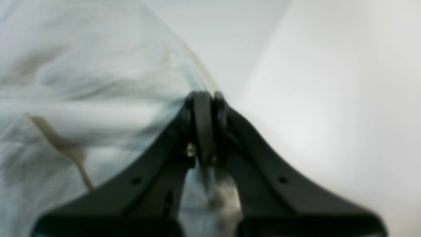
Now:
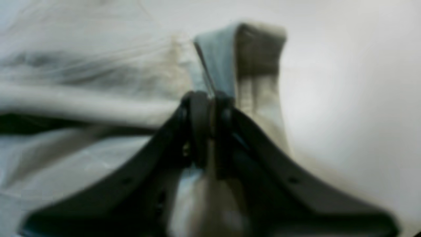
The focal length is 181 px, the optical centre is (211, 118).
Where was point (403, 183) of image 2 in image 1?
out of view
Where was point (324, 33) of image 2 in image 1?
out of view
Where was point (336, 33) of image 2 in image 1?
out of view
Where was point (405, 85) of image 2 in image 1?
out of view
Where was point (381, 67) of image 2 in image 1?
out of view
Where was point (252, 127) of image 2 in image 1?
on the gripper
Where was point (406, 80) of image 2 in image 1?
out of view
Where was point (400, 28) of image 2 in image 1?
out of view
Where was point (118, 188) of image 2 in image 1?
on the gripper
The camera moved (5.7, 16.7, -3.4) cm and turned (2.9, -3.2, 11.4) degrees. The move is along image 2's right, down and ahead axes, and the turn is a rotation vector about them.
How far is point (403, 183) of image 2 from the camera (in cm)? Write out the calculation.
Match in image 1: out of view, so can't triangulate
Depth ~ 10.3 cm
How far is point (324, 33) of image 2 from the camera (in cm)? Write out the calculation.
Match in image 1: out of view, so can't triangulate
Depth ~ 12.9 cm
